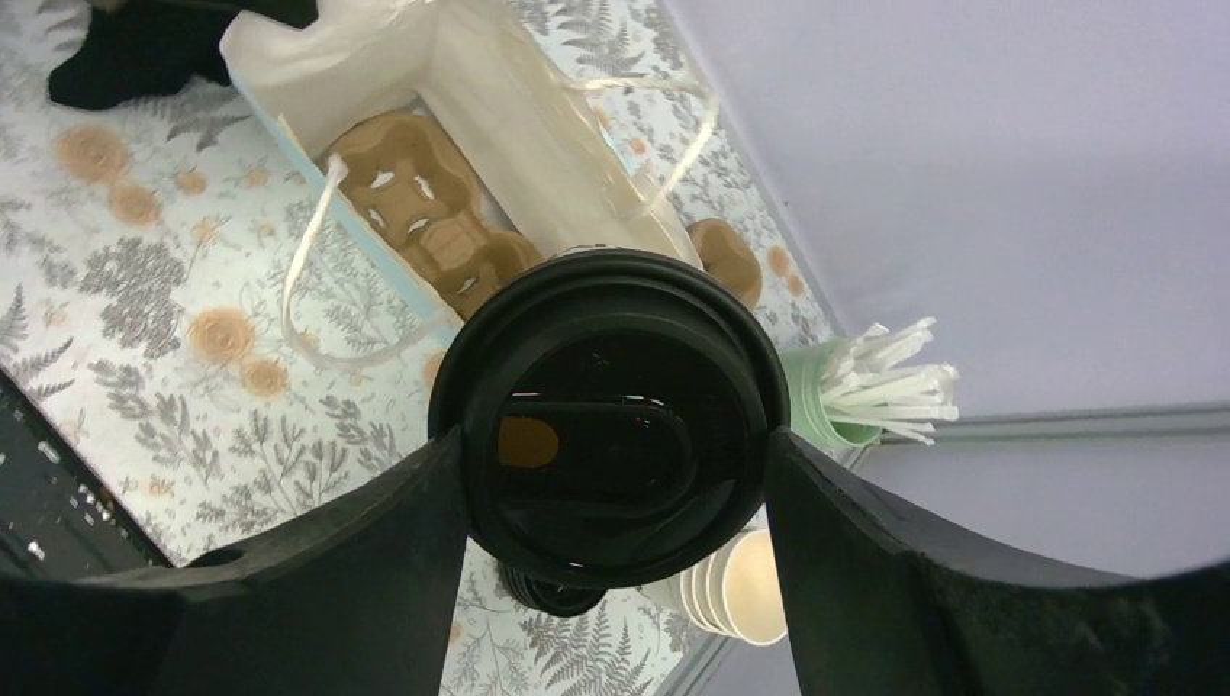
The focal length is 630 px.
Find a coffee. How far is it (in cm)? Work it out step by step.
Position in the image: (608, 363)
Endpoints: (549, 261), (676, 574)
Apparent size = sqrt((676 - 549)**2 + (574 - 261)**2) = 338 px
True size ~ 8.1 cm
Depth = focal length * true size / apparent size = 630 * 8.1 / 338 = 15.1 cm
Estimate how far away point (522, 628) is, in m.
0.551
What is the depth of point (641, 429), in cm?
14.3
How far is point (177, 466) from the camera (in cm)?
43.1
